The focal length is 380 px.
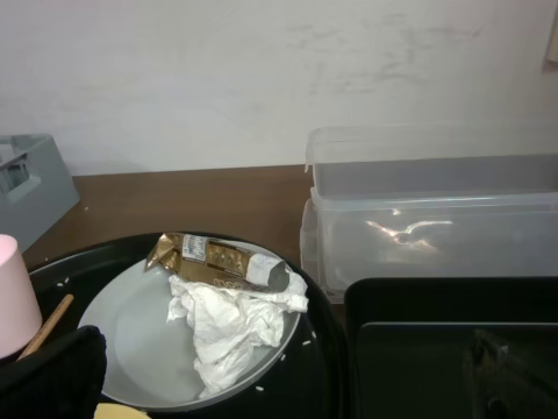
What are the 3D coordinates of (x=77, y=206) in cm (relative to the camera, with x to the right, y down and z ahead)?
(-29.8, -0.4, 55.9)

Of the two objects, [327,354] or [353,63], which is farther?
[353,63]

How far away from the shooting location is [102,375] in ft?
0.315

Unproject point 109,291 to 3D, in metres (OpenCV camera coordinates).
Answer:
(-0.159, 0.077, 0.354)

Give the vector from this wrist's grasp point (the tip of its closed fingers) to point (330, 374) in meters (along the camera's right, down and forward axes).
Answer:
(0.037, 0.086, 0.180)

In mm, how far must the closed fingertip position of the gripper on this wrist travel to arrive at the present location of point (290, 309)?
202

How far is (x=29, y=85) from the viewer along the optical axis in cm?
59.1

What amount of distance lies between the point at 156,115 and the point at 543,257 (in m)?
0.543

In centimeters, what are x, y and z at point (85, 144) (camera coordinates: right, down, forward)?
(-32.5, -10.9, 63.4)

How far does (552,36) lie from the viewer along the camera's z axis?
50.0 cm

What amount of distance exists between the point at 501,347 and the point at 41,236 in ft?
1.778

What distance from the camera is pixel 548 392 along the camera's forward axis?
65 millimetres

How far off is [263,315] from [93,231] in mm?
314

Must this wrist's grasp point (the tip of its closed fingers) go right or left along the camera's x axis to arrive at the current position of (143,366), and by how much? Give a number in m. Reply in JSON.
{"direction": "left", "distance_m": 0.107}

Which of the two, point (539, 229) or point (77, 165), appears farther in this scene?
point (77, 165)

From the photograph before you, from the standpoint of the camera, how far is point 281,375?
279mm

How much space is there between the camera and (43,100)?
602 millimetres

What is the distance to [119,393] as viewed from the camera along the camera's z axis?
26.6 centimetres

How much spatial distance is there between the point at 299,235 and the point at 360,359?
0.184 m

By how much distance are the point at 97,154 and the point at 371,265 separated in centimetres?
52.3

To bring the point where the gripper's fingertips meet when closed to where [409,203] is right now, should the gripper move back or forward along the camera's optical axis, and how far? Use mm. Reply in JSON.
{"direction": "forward", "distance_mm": 183}

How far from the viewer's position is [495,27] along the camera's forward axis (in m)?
0.503

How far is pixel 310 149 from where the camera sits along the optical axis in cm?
40.4

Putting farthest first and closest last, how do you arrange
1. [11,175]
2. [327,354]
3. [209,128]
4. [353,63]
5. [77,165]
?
1. [77,165]
2. [209,128]
3. [353,63]
4. [11,175]
5. [327,354]

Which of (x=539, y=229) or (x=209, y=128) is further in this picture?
(x=209, y=128)

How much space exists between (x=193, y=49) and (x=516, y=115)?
19.36 inches

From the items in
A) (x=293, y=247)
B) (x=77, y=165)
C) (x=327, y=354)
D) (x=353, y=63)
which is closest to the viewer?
(x=327, y=354)
